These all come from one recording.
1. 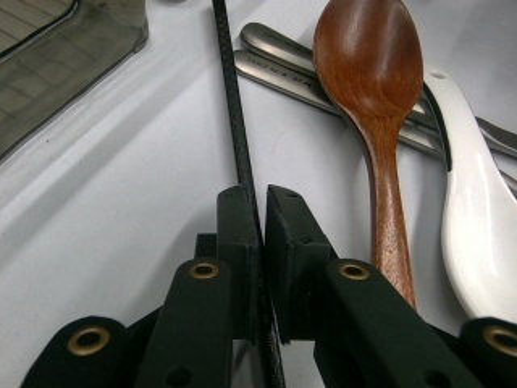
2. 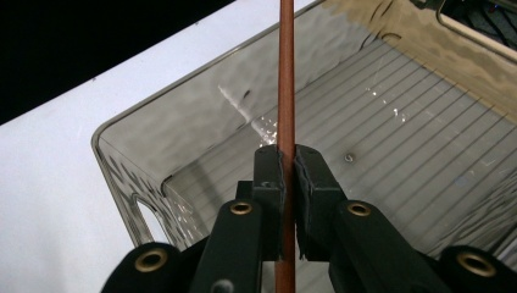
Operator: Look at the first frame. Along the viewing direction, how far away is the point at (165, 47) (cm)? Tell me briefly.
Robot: It's about 15.2 cm away.
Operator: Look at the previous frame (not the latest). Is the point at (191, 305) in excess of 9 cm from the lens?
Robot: nope
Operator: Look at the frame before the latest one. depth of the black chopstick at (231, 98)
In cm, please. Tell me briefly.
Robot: About 13.7 cm.
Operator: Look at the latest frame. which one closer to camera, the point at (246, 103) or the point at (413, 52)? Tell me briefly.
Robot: The point at (246, 103) is nearer.
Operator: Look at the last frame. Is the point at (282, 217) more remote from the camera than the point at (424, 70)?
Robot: nope
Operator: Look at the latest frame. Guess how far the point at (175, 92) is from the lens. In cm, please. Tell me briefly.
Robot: 15.7 cm or so.
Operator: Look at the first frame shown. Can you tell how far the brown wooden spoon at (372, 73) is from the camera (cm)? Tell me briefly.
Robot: It's 13.0 cm away.
